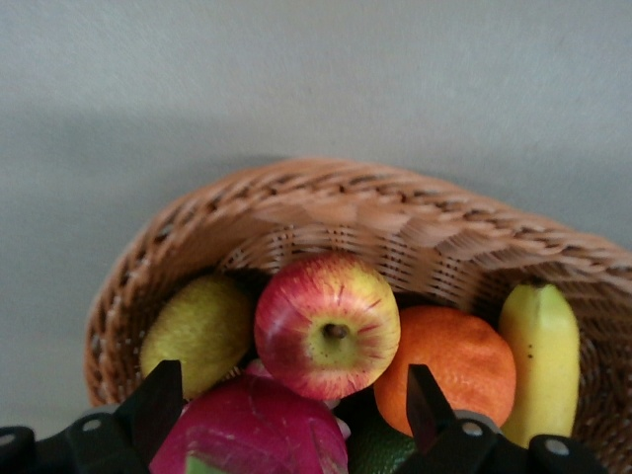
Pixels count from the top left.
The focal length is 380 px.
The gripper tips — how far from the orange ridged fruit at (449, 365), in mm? around 77 mm
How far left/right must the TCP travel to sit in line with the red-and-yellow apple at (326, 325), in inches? 0.5 in right
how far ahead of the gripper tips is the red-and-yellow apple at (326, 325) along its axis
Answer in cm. around 1.0 cm
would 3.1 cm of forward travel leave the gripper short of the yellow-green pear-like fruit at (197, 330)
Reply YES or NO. NO
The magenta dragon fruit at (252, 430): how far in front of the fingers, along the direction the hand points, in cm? around 0.6 cm
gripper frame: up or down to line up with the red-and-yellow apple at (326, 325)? up
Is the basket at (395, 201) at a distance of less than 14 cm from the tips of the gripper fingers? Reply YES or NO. YES
